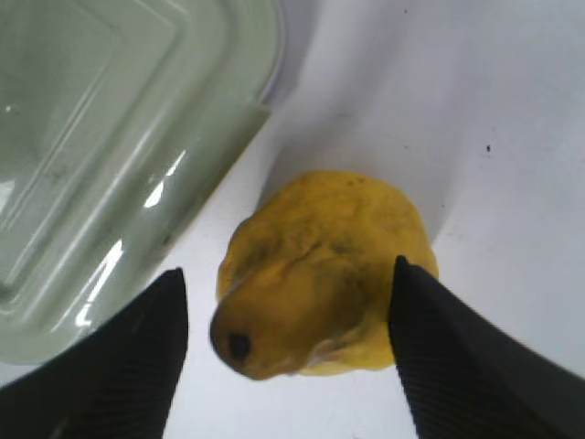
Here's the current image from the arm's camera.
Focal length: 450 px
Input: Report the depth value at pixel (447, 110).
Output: about 17.3 centimetres
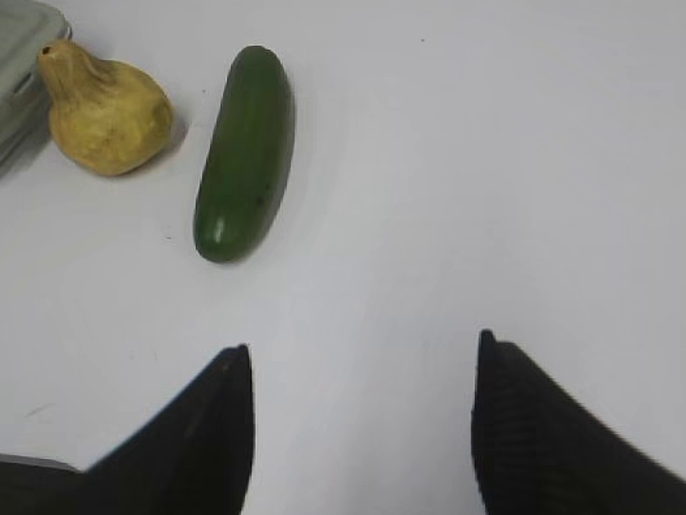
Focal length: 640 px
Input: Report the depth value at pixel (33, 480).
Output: about 33.5 centimetres
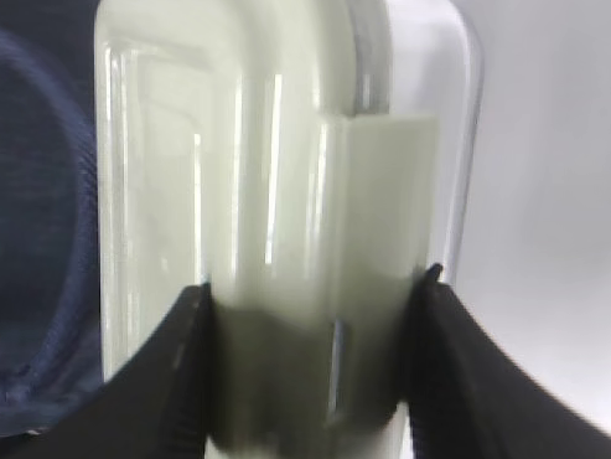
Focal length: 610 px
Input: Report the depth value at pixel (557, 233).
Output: about 20.0 centimetres
